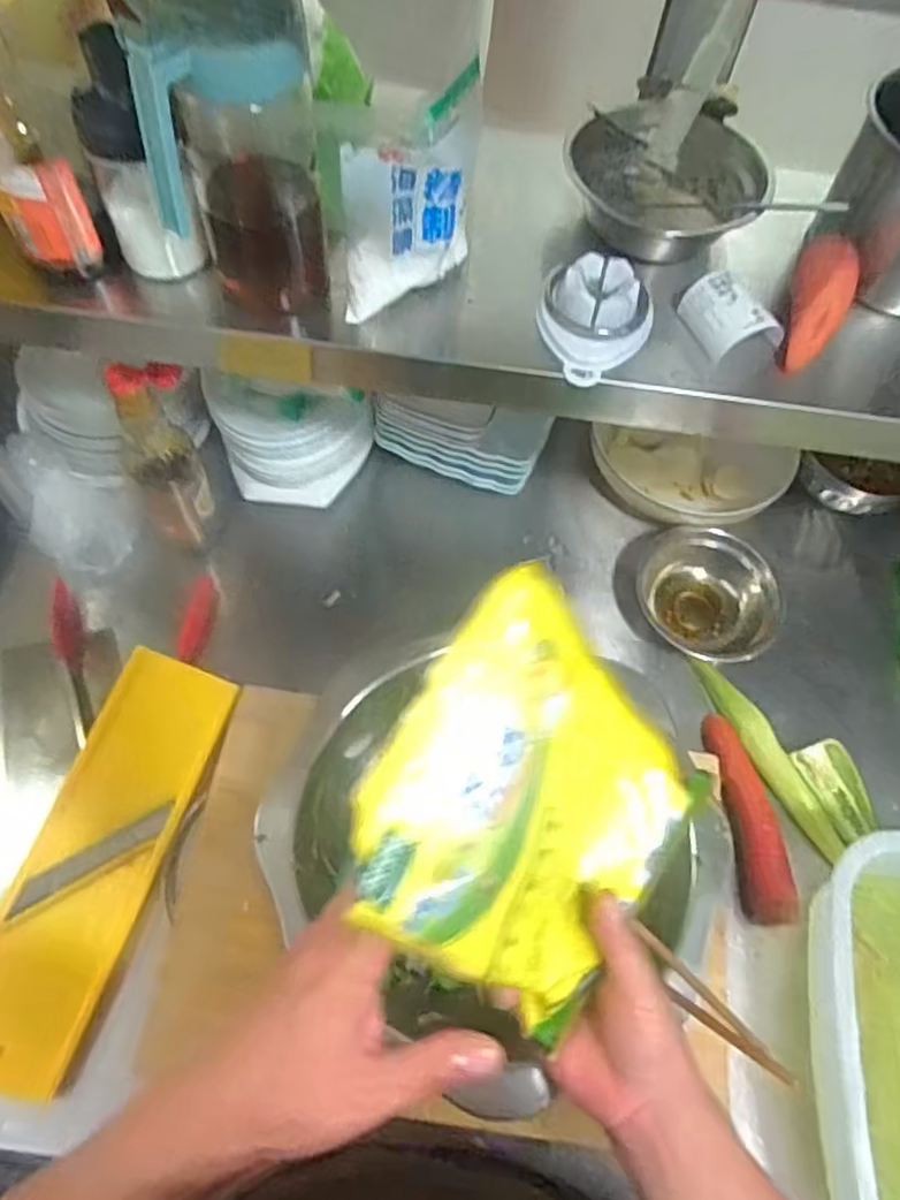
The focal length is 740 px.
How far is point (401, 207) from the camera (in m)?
0.451
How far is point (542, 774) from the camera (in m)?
0.346
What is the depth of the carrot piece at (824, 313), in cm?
51.7
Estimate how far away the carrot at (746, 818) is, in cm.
68.0
